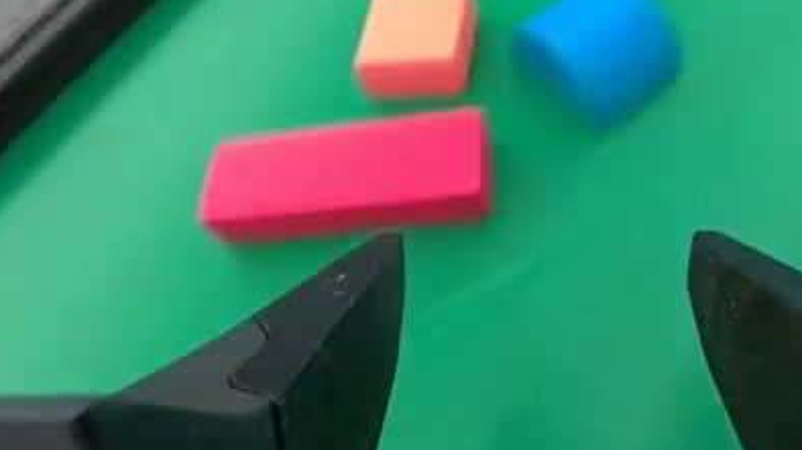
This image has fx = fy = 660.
### What left-right shift would put the TCP in line with the red bar?
4.5 cm left.

### What left-right shift would put the TCP in line with the rounded blue block?
1.8 cm right.

### What left-right shift would put the TCP in line with the salmon cube?
2.9 cm left.

### Need the vertical delta between the gripper's pointing axis and the salmon cube in end-effector coordinates.
2.5 cm up.

### How far in the gripper's pointing direction does the salmon cube lie beyond the fingertips?
~8.9 cm.

### How far past the fingertips, in the pointing direction, is the red bar?
~5.8 cm.

